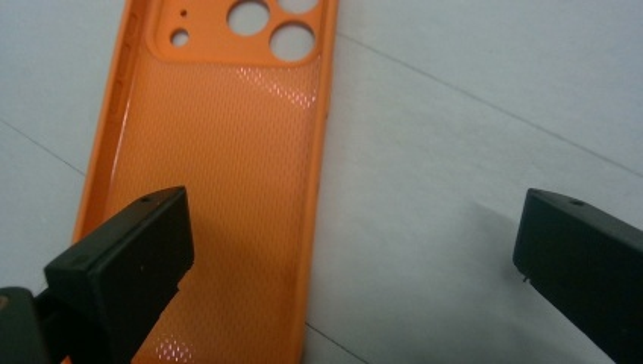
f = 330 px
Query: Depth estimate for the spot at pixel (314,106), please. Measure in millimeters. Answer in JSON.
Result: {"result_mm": 115}
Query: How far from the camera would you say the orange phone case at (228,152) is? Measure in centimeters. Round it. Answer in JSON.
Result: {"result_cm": 12}
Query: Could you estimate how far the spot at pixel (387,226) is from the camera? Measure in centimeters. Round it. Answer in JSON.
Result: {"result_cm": 11}
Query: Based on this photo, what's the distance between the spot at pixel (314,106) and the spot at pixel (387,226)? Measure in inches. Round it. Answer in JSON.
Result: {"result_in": 2}
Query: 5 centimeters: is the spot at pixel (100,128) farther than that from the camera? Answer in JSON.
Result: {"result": true}
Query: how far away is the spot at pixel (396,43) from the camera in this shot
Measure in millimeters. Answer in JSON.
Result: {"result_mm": 118}
